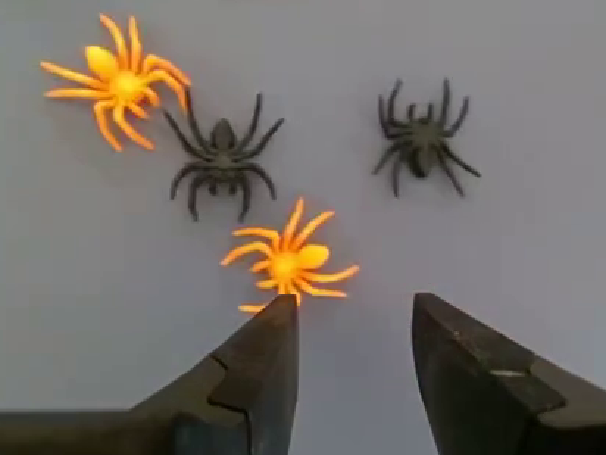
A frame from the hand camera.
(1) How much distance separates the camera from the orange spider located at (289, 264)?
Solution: 122 mm
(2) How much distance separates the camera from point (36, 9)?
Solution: 118 mm
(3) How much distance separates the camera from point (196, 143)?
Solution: 123 mm
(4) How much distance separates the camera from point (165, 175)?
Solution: 122 mm
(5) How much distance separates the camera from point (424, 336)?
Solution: 96 mm
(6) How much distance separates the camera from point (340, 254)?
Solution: 128 mm
